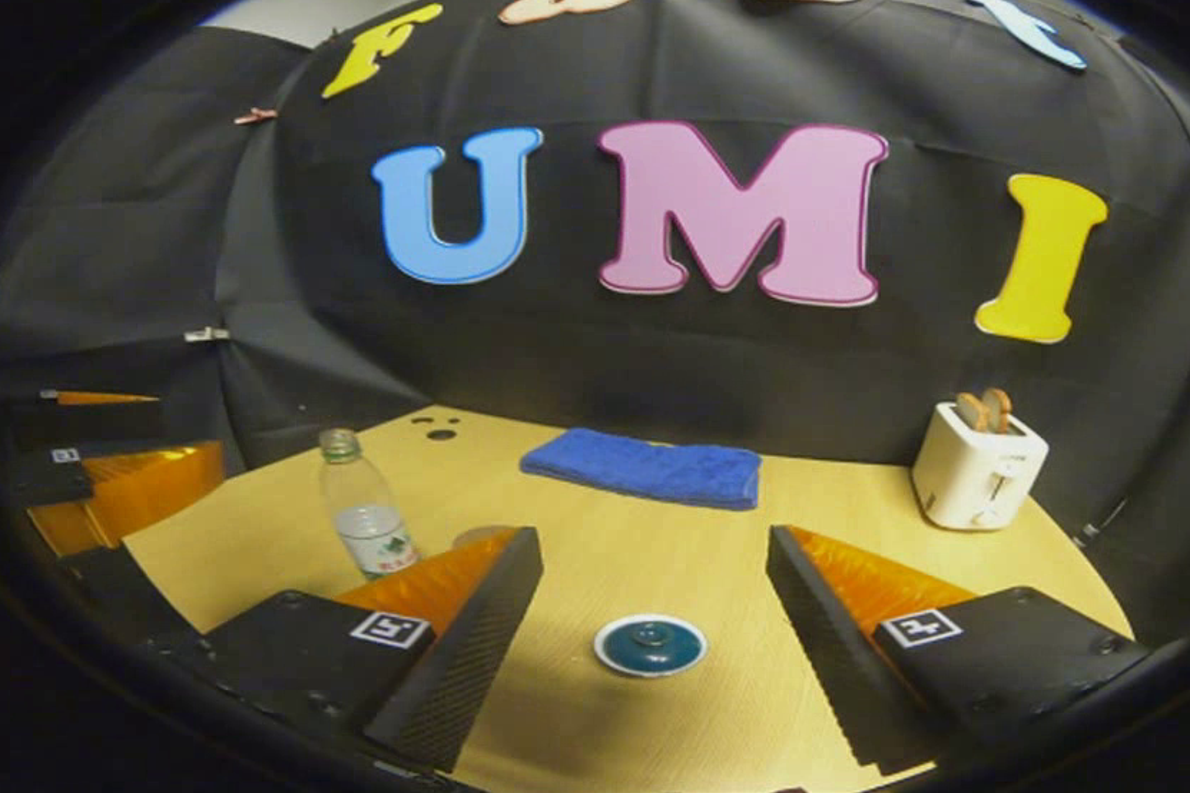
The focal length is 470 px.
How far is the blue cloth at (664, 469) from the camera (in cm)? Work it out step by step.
True size ≈ 35.8 cm
Opposite edges: (528, 452), (757, 482)
Apparent size = √((757 - 528)² + (482 - 452)²) = 231 px
Distance = focal length × true size / apparent size = 470 × 35.8 / 231 = 72.8 cm
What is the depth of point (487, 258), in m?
0.669
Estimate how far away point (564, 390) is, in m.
0.754
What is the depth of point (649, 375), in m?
0.700
